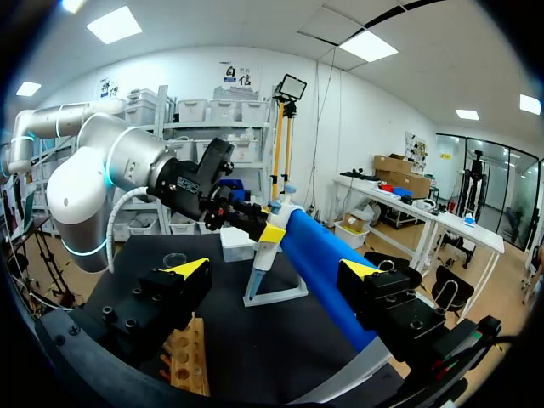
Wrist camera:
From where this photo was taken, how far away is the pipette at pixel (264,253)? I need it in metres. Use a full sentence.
The z-distance from the camera to the pipette at pixel (264,253) is 0.28 m.
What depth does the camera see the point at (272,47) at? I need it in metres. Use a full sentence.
The depth of the point at (272,47) is 1.84 m.
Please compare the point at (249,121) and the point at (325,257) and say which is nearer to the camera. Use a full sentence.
Of the point at (325,257) and the point at (249,121), the one nearer the lens is the point at (325,257).
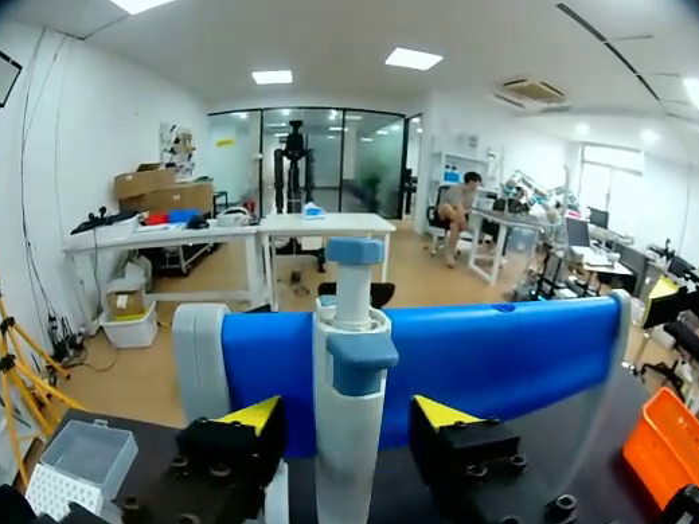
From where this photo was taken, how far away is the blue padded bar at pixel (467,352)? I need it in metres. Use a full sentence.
The z-distance from the camera to the blue padded bar at pixel (467,352) is 0.12 m.
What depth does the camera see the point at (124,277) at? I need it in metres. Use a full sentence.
The depth of the point at (124,277) is 2.14 m.
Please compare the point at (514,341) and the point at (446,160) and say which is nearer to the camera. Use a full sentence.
Of the point at (446,160) and the point at (514,341), the one nearer the lens is the point at (514,341).
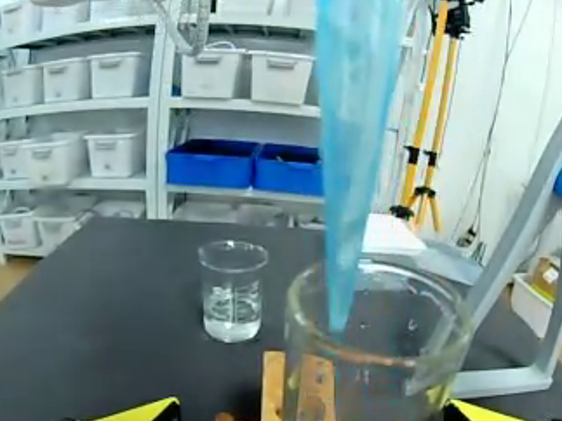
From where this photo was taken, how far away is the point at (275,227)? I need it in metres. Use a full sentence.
The z-distance from the camera to the point at (275,227) is 0.65 m.
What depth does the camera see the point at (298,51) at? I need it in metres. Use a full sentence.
The depth of the point at (298,51) is 1.96 m.
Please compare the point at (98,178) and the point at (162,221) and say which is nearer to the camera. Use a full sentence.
Of the point at (162,221) and the point at (98,178), the one nearer the lens is the point at (162,221).
